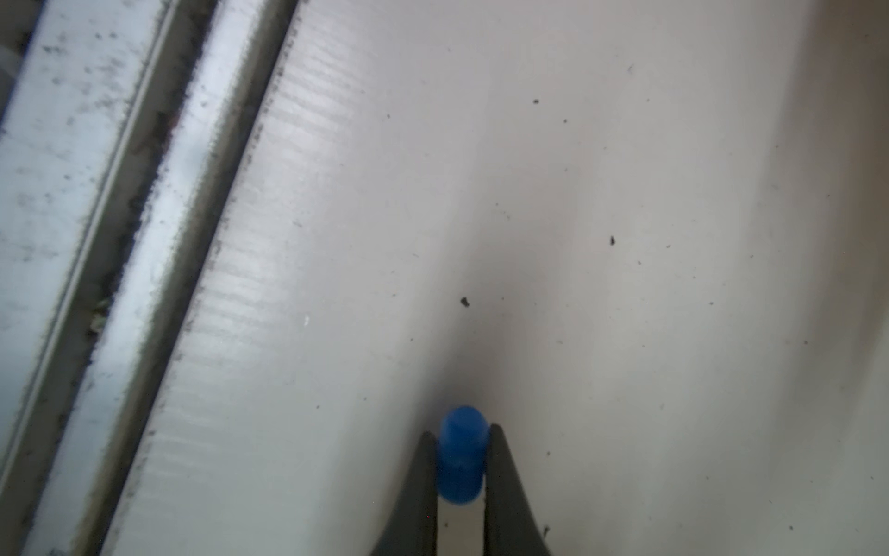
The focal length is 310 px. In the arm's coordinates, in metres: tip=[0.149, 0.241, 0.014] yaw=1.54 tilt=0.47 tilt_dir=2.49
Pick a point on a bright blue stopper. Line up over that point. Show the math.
Bright blue stopper: pixel (464, 431)
Going straight down, the gripper lands at: (445, 430)
Offset right in the image ≈ 0.000 m
Offset up in the image ≈ 0.013 m
Image right, in the arm's axes = (cos(yaw), sin(yaw)) = (cos(1.54), sin(1.54)) = (0.031, 1.000)
Image up, in the arm's axes = (-sin(yaw), cos(yaw)) = (-1.000, 0.031)
Move = offset right × image right + offset up × image up = 0.000 × (0.031, 1.000) + 0.013 × (-1.000, 0.031) = (-0.013, 0.000) m
New position = tip + move = (0.149, 0.241) + (-0.013, 0.000) = (0.136, 0.241) m
Distance to move = √((-0.013)² + 0.000²) = 0.013 m
Already lined up (within 0.02 m)? 0.013 < 0.02, so yes
